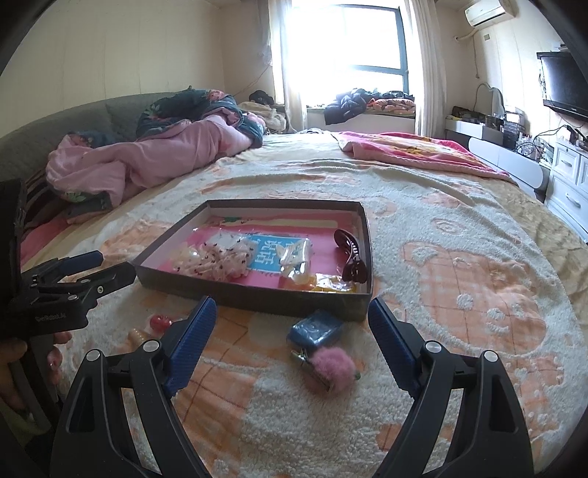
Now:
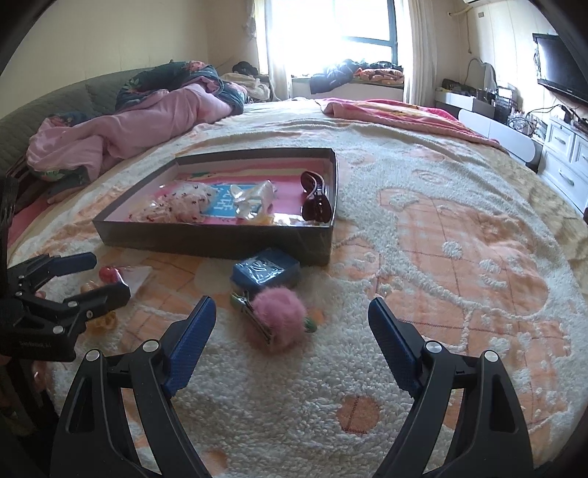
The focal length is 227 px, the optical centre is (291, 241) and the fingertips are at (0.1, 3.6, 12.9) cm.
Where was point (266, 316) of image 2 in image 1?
[327, 372]
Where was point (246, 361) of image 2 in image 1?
[306, 404]
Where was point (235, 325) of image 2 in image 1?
[294, 376]
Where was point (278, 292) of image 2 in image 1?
[334, 352]
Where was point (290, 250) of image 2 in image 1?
[334, 311]
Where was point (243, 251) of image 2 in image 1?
[293, 310]
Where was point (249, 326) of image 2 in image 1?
[307, 377]
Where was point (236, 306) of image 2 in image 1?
[295, 361]
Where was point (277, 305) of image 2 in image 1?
[335, 363]
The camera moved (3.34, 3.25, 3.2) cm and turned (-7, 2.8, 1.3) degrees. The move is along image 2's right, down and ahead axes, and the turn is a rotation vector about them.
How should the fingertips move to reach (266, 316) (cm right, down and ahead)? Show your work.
In image 1: (327, 372)
Lens distortion: too large to triangulate
Depth ≈ 11.6 cm
Right of the camera ≈ -1.3 cm
Down from the camera ≈ 4.0 cm
From the fingertips = (right, down, depth) - fingertips = (-1.3, 4.0, 11.6) - (0.1, 3.6, 12.9) = (-1.4, 0.4, -1.3) cm
If I closed now, would that point be between the fingertips? yes
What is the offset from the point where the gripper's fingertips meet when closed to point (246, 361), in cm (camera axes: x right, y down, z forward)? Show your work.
In image 1: (306, 404)
Lens distortion: too large to triangulate
Depth ≈ 11.7 cm
Right of the camera ≈ -2.7 cm
Down from the camera ≈ 7.0 cm
From the fingertips = (right, down, depth) - fingertips = (-2.7, 7.0, 11.7) - (0.1, 3.6, 12.9) = (-2.8, 3.4, -1.2) cm
If I closed now, would that point be between the fingertips? no
